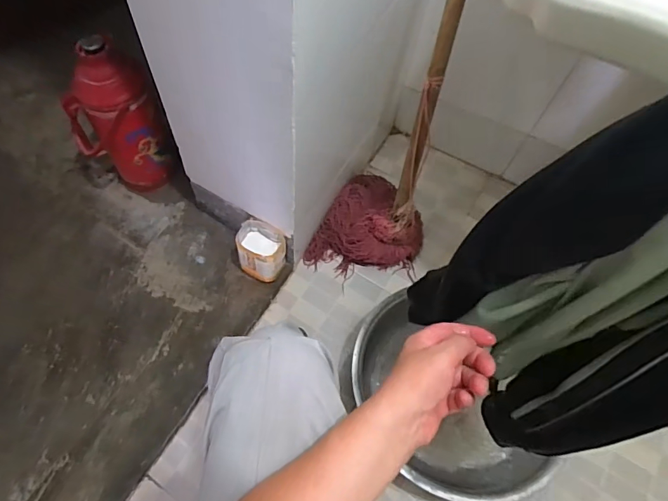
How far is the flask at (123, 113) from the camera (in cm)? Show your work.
Endpoints: (85, 37), (145, 190)
Physical span ≈ 37.4 cm
Apparent span = √((145 − 85)² + (190 − 37)²) = 164 px
Focal length ≈ 440 px
Depth = focal length × physical span / apparent span = 440 × 37.4 / 164 = 100.3 cm
